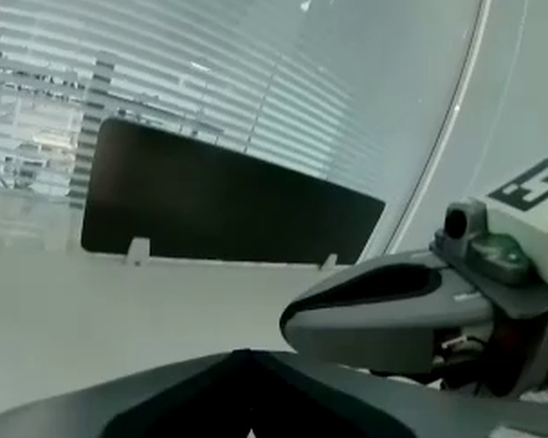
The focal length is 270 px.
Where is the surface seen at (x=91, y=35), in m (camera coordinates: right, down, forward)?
(-0.268, -0.279, 0.309)

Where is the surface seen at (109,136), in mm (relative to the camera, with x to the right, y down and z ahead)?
(-249, -128, 361)

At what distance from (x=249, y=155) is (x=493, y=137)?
2.783ft

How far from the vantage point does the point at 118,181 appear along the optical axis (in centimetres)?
39.7

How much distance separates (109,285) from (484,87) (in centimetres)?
124.3

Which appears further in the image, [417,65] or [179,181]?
[417,65]

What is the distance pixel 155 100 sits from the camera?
1.334 ft

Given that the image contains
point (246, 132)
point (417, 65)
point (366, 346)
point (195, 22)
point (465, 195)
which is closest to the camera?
point (366, 346)

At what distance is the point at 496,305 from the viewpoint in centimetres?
9.4

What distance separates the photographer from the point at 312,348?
12.8cm

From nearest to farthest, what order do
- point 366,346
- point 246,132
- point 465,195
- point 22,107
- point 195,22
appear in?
1. point 366,346
2. point 22,107
3. point 195,22
4. point 246,132
5. point 465,195

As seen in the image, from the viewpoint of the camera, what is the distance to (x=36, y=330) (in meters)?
0.250

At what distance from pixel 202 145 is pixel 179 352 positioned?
336 mm

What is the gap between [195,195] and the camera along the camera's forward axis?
48.8cm

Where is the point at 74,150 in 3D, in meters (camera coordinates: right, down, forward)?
(-0.323, -0.114, 0.371)

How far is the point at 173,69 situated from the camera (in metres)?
0.400

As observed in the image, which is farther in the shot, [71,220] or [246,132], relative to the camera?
[246,132]

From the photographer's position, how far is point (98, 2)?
0.954ft

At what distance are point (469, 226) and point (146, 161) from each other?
0.429 metres

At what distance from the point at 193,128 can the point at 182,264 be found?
0.897 feet

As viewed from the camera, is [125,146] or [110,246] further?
[110,246]

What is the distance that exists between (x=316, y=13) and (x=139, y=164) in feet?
1.500

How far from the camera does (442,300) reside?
112 millimetres
